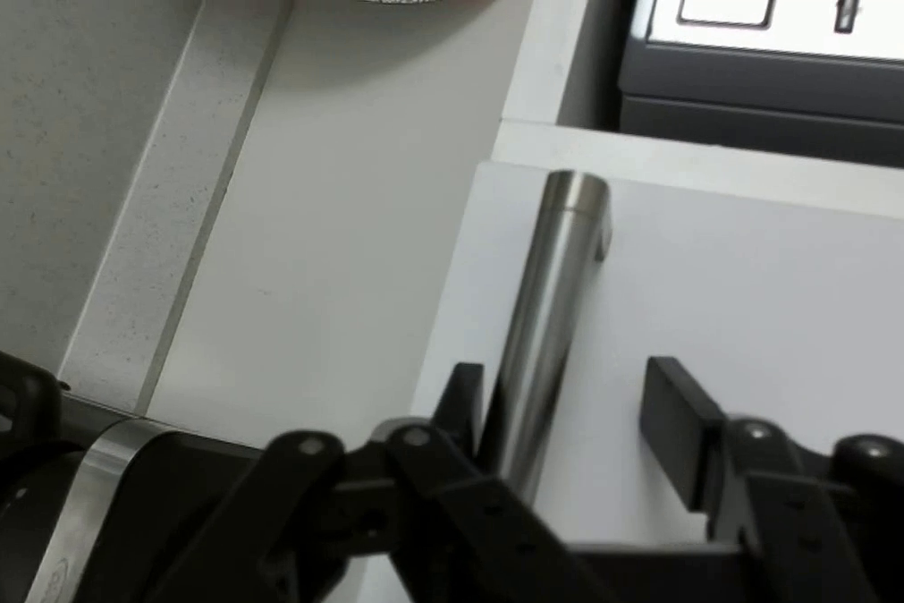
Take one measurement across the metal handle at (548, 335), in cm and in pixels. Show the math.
Real size ≈ 1.7 cm
Endpoints: (508, 325), (572, 341)
Size in pixels = √((572 − 508)² + (341 − 325)²) = 66 px
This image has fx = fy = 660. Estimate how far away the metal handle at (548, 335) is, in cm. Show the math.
Depth = focal length × real size ÷ size in pixels = 660 × 1.7 ÷ 66 = 17.0 cm
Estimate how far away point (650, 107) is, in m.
0.231
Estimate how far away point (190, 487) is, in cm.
38.0
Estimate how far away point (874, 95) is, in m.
0.200
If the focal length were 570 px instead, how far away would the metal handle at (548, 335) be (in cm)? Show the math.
Depth = focal length × real size ÷ size in pixels = 570 × 1.7 ÷ 66 = 14.7 cm
